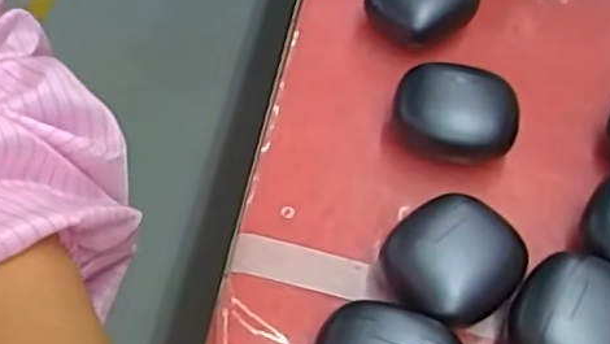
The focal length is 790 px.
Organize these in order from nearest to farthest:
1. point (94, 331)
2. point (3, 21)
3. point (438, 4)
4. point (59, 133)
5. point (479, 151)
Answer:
point (94, 331) → point (59, 133) → point (3, 21) → point (479, 151) → point (438, 4)

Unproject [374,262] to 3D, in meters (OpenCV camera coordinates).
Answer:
(0.030, 0.039, 0.343)

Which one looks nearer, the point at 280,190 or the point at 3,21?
the point at 3,21

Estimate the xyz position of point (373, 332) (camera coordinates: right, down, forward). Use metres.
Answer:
(0.025, 0.059, 0.294)

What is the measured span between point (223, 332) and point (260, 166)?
0.292ft

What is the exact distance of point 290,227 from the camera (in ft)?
1.165

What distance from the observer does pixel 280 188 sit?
370 mm

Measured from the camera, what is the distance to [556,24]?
1.424 ft

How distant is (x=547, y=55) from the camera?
418mm

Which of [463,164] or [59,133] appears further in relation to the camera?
[463,164]

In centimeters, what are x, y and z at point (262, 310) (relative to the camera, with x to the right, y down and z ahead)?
(-1.8, 5.8, 33.3)

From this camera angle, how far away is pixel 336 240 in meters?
0.350

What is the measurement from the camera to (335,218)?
360mm

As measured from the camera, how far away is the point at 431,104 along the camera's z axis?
1.203ft

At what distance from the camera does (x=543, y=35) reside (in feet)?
1.398

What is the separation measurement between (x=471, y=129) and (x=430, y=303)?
8.9 centimetres

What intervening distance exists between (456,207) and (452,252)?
0.022m

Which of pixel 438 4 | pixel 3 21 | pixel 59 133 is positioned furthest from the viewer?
pixel 438 4

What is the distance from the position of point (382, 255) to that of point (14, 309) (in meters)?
0.161

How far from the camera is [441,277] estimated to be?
0.316 meters

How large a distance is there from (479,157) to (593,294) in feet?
0.278

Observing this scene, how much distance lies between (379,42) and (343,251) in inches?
5.11

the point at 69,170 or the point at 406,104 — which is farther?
the point at 406,104
